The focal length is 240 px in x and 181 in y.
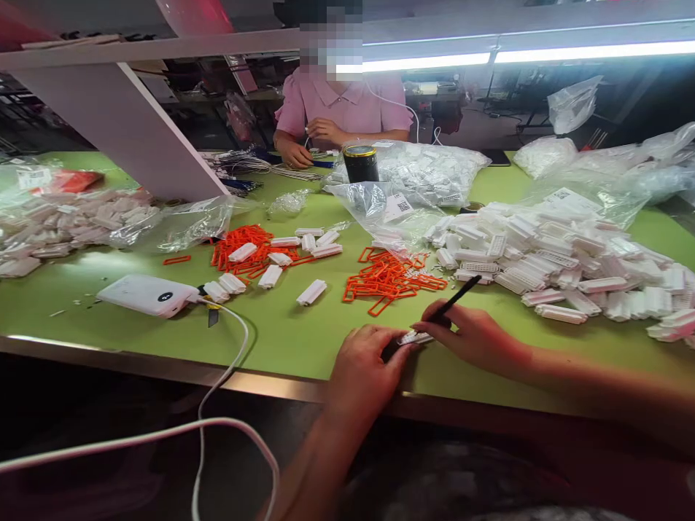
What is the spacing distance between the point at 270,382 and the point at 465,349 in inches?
9.61

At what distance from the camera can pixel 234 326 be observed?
38.9cm

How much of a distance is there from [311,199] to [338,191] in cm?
22.1

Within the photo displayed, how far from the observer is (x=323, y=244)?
471 millimetres

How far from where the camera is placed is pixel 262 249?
1.642 feet

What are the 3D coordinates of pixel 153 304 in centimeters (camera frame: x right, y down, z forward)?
(-28.7, 8.8, 40.8)

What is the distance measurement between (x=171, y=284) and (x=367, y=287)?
1.061 ft

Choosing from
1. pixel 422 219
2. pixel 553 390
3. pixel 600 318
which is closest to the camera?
pixel 553 390

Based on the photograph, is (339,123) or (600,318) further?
(339,123)

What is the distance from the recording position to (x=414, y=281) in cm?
37.8

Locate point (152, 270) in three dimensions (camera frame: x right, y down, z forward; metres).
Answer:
(-0.376, 0.027, 0.532)

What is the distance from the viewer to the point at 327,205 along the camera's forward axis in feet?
1.975

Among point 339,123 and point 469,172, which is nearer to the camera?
point 469,172

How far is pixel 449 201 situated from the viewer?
19.50 inches

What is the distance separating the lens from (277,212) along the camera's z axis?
598mm

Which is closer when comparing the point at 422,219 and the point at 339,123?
the point at 422,219

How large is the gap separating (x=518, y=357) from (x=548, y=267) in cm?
19.8

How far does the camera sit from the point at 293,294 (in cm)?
40.8

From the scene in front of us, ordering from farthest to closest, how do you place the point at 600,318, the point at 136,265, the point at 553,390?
the point at 136,265 → the point at 600,318 → the point at 553,390

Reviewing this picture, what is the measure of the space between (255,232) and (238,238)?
3.9cm

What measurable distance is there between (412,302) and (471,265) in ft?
0.422

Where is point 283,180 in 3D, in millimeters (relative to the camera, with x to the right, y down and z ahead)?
(-185, -318, 743)

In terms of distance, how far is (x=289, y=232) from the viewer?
55.8 centimetres
